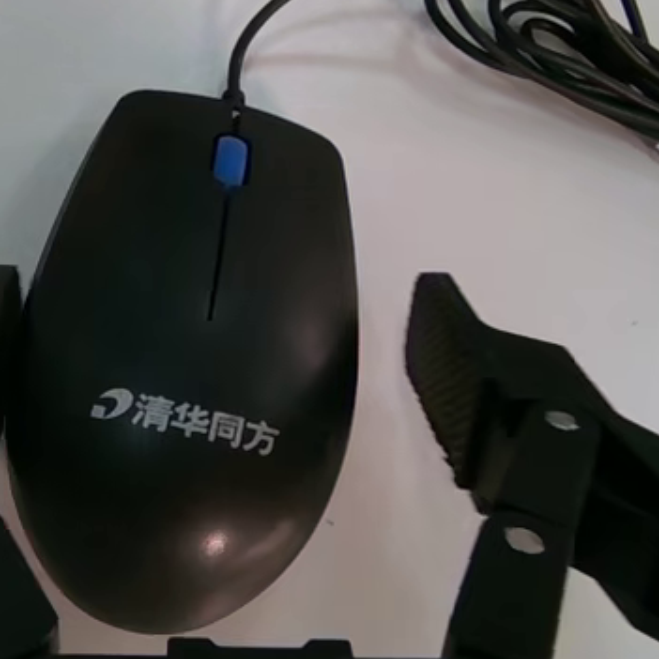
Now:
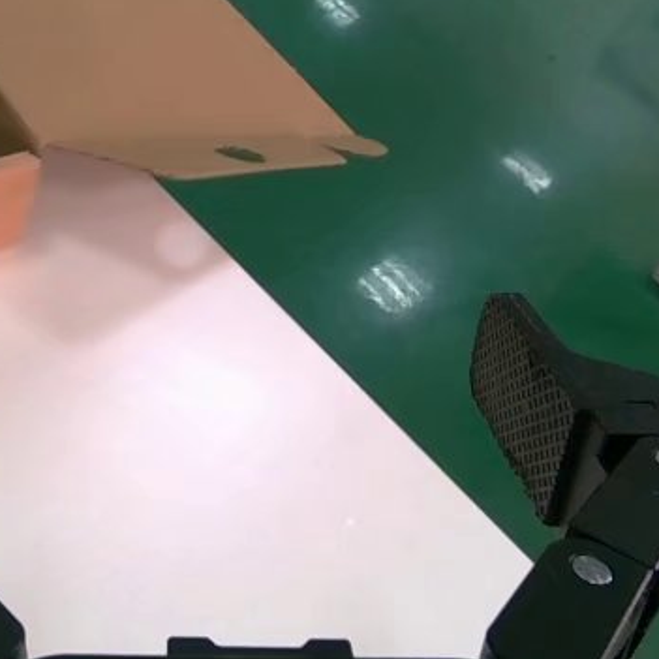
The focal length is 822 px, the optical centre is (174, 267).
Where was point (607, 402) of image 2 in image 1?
on the gripper
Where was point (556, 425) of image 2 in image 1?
on the gripper
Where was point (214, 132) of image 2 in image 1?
out of view
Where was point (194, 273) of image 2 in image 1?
out of view
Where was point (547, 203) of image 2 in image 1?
out of view
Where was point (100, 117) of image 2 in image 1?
out of view
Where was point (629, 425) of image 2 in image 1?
on the gripper
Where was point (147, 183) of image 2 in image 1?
out of view
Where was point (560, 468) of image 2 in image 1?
on the gripper
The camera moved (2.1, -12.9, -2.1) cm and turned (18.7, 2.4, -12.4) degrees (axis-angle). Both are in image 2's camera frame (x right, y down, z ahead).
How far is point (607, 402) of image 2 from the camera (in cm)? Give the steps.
Same point in image 1: it moves with the camera, so can't triangulate
Depth by eye ~ 11.3 cm
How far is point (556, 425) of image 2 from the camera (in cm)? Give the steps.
Same point in image 1: it moves with the camera, so can't triangulate
Depth by eye ~ 11.9 cm
